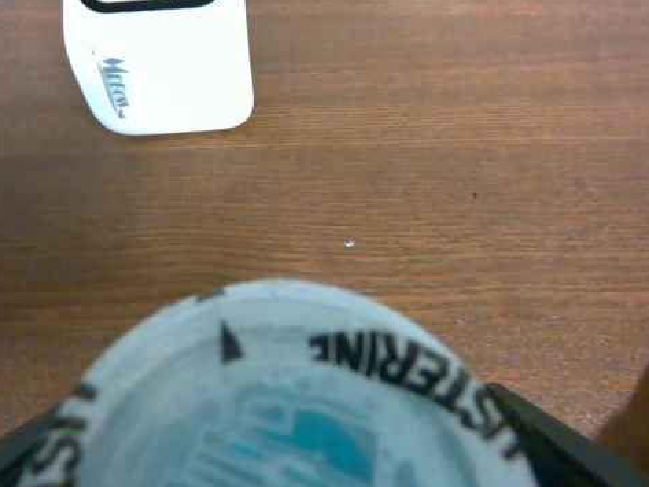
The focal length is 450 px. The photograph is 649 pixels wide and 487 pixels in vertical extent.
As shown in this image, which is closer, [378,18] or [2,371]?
[2,371]

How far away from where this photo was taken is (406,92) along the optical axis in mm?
276

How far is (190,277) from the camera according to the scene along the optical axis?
216 millimetres

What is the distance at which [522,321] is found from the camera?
214mm

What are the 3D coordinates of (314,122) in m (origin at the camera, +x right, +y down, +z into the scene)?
(-0.006, -0.071, 0.263)

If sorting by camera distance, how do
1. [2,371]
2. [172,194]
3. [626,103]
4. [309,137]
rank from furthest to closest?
[626,103] → [309,137] → [172,194] → [2,371]

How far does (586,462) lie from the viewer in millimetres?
64

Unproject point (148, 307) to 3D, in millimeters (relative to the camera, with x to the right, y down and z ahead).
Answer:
(-84, 31, 209)

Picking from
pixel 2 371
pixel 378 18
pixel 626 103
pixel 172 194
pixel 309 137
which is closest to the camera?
pixel 2 371

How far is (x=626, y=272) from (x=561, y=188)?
53 mm

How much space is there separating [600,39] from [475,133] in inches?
4.95

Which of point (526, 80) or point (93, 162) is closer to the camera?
point (93, 162)

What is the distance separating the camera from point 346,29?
0.300m

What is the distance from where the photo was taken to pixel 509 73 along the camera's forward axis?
0.287 meters

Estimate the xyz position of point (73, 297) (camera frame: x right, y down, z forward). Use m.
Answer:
(-0.123, 0.026, 0.209)

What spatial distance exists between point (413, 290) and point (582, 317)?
3.11 inches

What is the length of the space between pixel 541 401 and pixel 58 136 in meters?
0.289

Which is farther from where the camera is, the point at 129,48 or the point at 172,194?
the point at 172,194

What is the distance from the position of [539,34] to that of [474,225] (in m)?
0.161

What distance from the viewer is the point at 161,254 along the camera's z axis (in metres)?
0.221

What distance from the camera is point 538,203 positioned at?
24.4 centimetres

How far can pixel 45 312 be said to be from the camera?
205 mm

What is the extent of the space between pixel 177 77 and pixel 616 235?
24.1 centimetres
